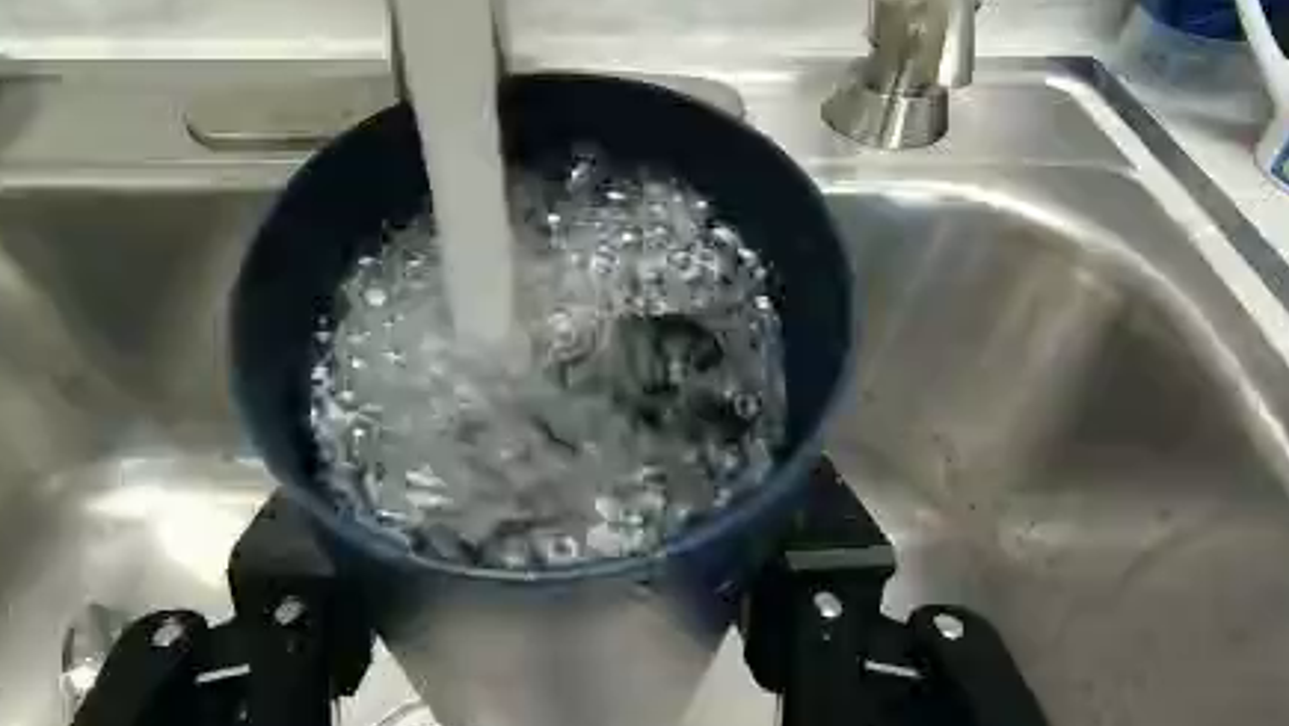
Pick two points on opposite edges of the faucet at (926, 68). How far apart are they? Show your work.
Real size ~ 3.9 cm
Opposite edges: (872, 47), (966, 85)
Size in pixels = sqrt((966 - 872)**2 + (85 - 47)**2) = 101 px
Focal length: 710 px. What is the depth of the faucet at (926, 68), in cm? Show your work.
Distance = focal length * real size / size in pixels = 710 * 3.9 / 101 = 27.4 cm
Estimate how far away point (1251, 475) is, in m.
0.211
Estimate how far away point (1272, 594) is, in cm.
20.0
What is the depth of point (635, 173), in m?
0.129
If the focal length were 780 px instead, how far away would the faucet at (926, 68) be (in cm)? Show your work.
Distance = focal length * real size / size in pixels = 780 * 3.9 / 101 = 30.1 cm
